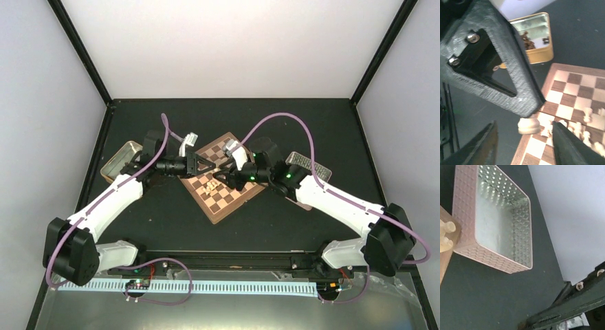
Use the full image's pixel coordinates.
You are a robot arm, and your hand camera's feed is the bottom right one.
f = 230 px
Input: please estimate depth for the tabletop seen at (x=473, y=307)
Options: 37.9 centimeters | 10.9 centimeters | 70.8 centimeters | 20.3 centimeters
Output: 37.9 centimeters
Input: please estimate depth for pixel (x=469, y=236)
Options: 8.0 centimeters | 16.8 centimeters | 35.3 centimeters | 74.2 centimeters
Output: 35.3 centimeters
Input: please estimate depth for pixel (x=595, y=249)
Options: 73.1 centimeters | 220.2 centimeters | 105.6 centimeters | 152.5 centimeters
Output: 73.1 centimeters
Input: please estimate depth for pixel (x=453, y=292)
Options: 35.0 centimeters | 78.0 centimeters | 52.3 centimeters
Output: 35.0 centimeters
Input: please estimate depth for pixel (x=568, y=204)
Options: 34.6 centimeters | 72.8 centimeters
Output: 72.8 centimeters
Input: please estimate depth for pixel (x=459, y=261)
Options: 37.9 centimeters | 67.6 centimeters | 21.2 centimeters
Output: 37.9 centimeters
